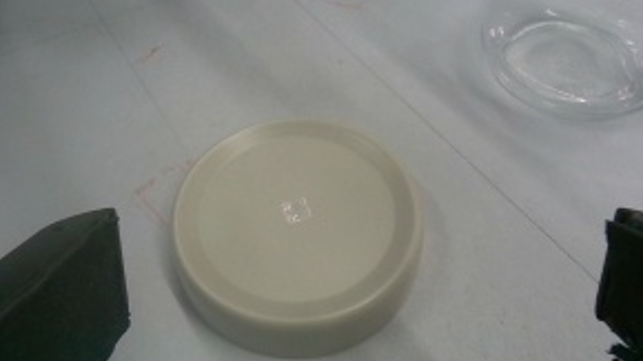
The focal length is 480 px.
Before the grasp: does the lid located at (x=298, y=211) fit within a 6 inches grip aperture?
[A] Yes
[B] No
A
Estimate how far from the lens the lid located at (x=298, y=211) is.
[A] 6.2 inches
[B] 11.5 inches
A
